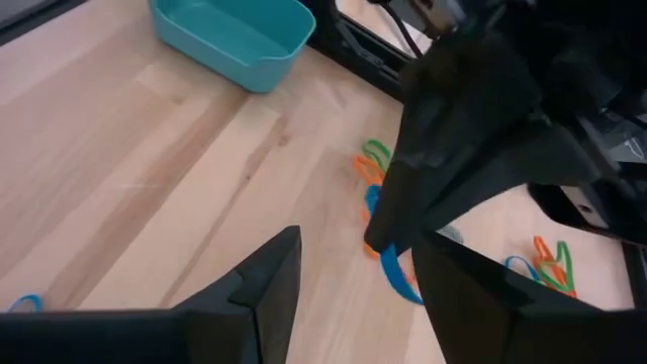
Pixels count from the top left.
Estimate the distance between the fingertips and the teal basket seen at column 244, row 35. (Unit: centimetres) Digits only.
34.0
